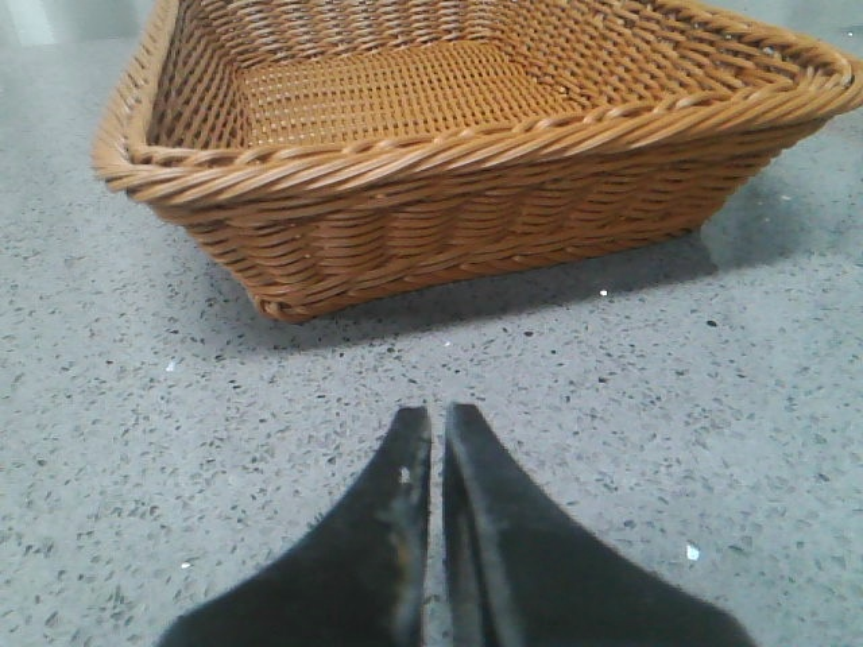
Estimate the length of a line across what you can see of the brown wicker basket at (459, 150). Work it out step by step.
Actual span ~ 20.5 cm
Opposite edges: (93, 161), (770, 161)
Apparent span = 770 - 93 = 677 px
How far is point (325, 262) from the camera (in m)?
0.20
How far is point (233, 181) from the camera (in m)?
0.16
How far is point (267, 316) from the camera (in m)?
0.22
